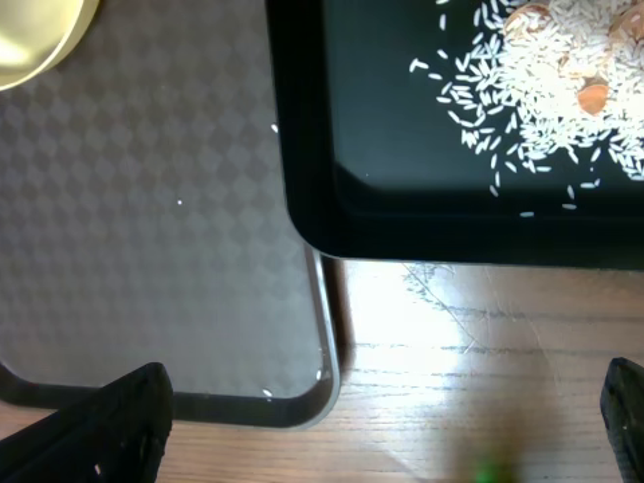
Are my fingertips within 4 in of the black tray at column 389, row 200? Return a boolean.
False
